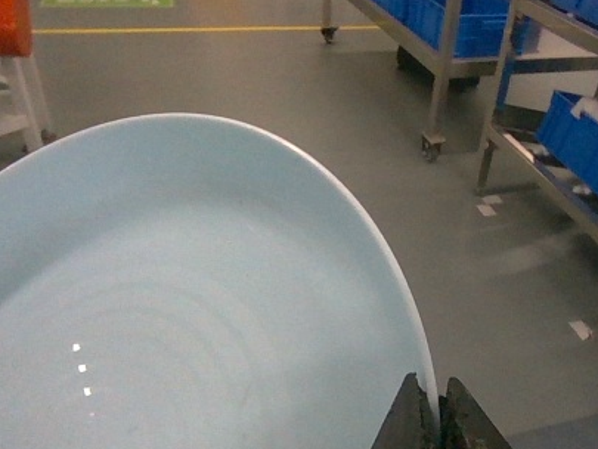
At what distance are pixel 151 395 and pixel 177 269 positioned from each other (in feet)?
0.106

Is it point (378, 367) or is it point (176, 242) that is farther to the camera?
point (176, 242)

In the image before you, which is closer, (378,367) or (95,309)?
(378,367)

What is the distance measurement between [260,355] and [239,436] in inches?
0.72

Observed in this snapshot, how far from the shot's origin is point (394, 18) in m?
2.550

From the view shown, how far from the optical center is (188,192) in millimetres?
162

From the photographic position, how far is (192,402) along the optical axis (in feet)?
0.456

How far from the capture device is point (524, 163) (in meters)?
1.780

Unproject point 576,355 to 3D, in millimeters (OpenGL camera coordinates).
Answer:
(725, -343, -1457)

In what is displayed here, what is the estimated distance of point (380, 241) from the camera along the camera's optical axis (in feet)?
0.371

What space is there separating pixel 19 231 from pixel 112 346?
0.144ft

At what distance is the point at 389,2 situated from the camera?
2.599 meters

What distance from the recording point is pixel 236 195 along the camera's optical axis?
154 millimetres

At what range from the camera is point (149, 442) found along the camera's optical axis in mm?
137

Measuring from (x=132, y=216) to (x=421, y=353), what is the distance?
101mm

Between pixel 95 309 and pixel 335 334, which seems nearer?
pixel 335 334

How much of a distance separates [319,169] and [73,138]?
0.245ft

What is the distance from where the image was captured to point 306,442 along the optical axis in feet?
0.398

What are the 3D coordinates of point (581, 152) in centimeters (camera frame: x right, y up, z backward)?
(83.4, 21.5, -167.9)

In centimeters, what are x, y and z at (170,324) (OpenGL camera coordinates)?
(-3.2, -2.5, -15.3)

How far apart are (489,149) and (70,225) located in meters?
1.999
